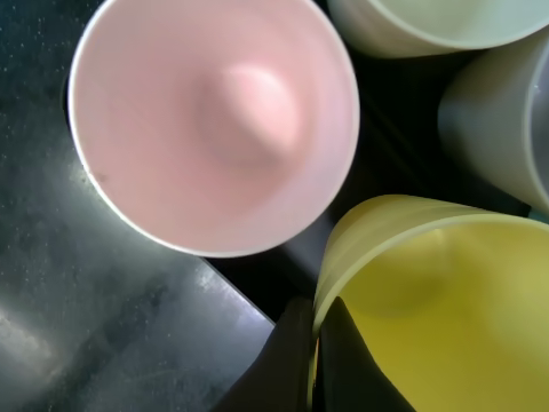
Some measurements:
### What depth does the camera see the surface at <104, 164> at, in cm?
10.9

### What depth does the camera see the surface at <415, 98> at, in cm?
17.6

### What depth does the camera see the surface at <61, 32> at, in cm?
17.8

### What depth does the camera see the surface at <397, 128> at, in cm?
17.9

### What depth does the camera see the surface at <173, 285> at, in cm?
20.2

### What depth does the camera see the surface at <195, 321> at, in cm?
20.6

